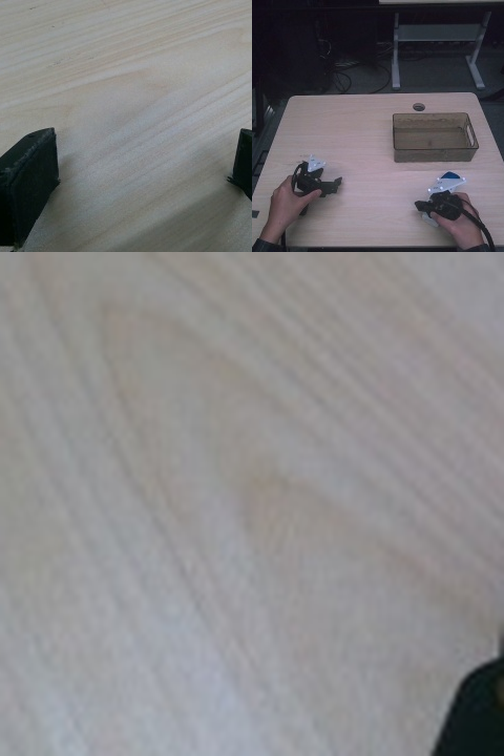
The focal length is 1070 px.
Query: Tell me whether point [315, 577] is closer to the camera than point [56, 508].
Result: Yes.
Query: How far away from the viewer does point [296, 318] sit? Report lengths in centimetres.
Result: 15.9 centimetres.
Query: If I'm looking through this camera, how far away is point [36, 684]? Report lengths in centimetres.
Result: 15.3 centimetres.
Query: Is point [227, 396] at less than 7 centimetres from the camera?
Result: No.
Query: How far off is point [296, 523] from whoever took this picture? Report lengths in centimetres.
Result: 14.6 centimetres.
